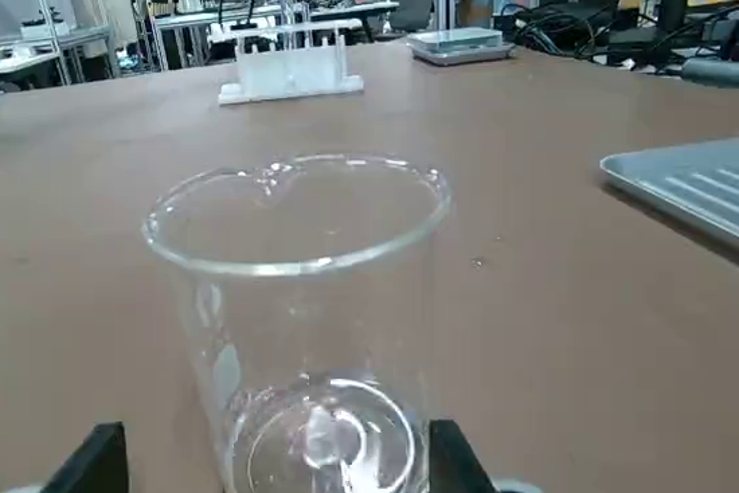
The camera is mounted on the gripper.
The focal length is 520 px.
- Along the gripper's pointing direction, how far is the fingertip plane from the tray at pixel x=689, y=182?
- About 198mm along the axis.
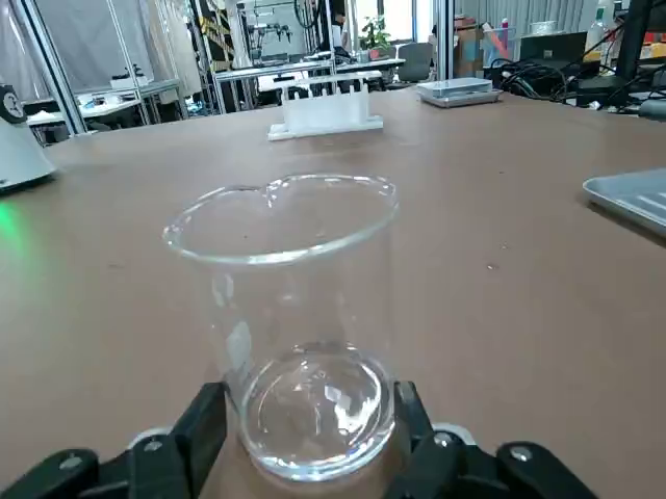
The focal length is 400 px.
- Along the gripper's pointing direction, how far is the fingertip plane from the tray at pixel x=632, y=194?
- About 196mm along the axis.
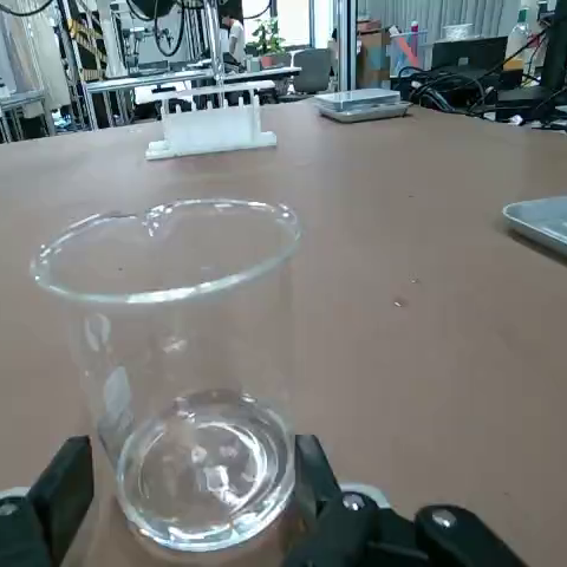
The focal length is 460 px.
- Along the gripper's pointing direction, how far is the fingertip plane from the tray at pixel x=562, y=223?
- About 192mm along the axis.
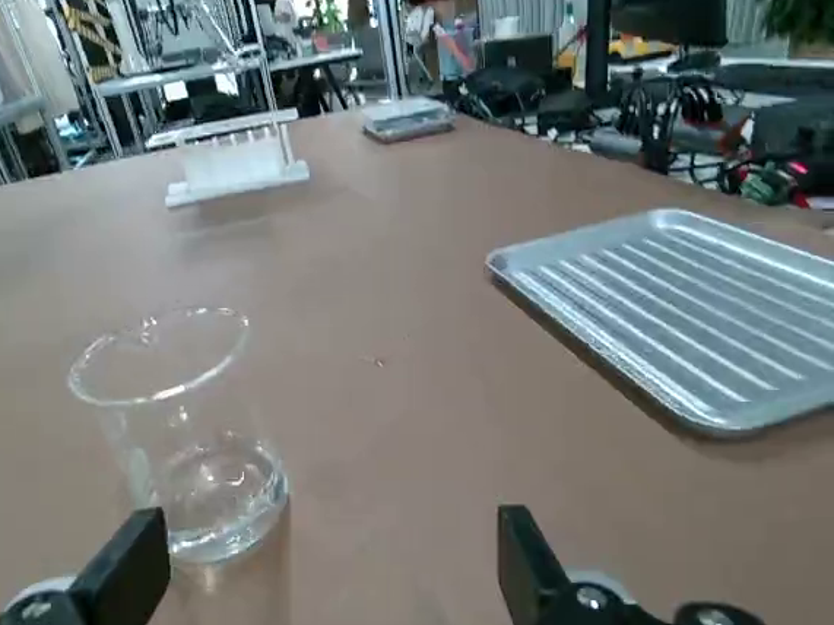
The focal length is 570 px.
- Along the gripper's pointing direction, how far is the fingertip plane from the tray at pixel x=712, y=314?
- About 221mm along the axis.
